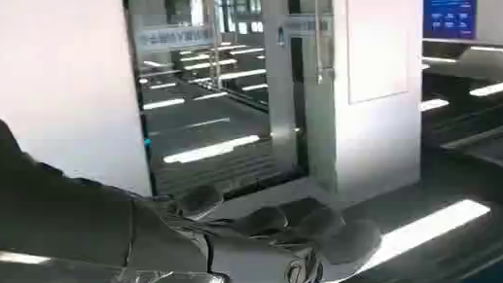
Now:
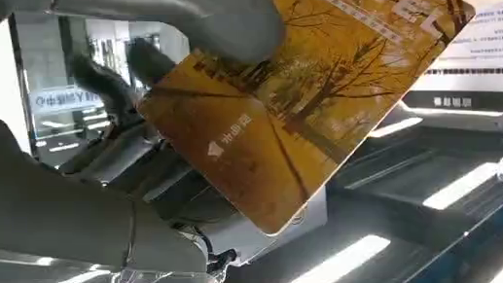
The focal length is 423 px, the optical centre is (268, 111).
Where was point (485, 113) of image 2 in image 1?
out of view
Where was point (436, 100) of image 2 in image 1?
out of view
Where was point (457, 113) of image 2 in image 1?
out of view
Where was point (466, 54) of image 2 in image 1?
out of view
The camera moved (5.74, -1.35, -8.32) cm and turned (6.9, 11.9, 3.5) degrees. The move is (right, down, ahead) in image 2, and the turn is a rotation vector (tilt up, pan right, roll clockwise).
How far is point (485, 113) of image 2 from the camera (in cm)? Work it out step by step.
Same point in image 1: out of view, so can't triangulate
Depth by eye ≈ 730.3 cm
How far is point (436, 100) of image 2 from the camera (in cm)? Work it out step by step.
Same point in image 1: out of view, so can't triangulate
Depth by eye ≈ 788.2 cm
